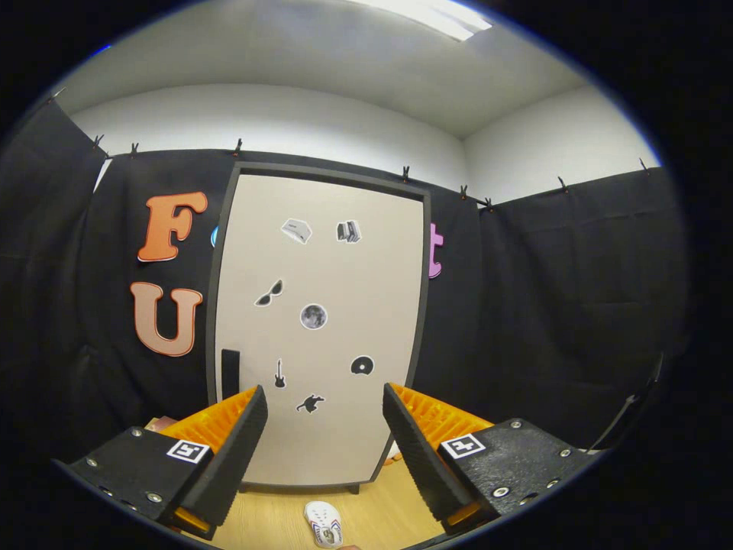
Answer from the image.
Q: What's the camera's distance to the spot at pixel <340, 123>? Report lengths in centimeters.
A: The depth is 138.5 centimeters.
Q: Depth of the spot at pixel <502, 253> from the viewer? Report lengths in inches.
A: About 46.3 inches.
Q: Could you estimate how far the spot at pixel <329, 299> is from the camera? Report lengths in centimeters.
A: Maybe 40.0 centimeters.
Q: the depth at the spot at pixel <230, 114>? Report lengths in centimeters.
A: Roughly 107.2 centimeters.
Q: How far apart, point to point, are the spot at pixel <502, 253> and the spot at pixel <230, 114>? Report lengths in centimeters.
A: Approximately 182.5 centimeters.
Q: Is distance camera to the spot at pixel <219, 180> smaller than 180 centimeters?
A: Yes.
